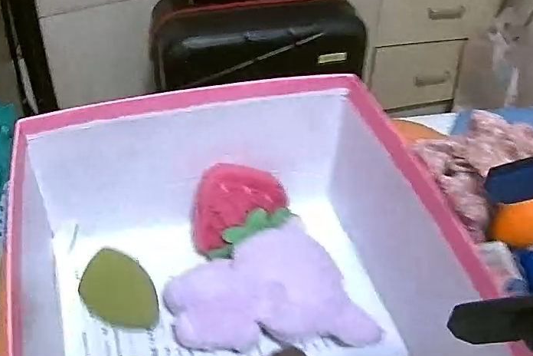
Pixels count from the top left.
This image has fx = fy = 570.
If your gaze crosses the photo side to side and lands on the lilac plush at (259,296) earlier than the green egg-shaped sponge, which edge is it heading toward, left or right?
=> left
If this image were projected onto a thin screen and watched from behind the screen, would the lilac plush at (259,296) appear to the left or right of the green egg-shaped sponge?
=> left
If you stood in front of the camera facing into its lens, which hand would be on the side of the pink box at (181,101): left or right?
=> right
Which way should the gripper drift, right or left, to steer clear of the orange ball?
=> left
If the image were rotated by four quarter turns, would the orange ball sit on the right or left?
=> right
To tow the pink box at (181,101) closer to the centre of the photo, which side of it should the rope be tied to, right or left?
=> right
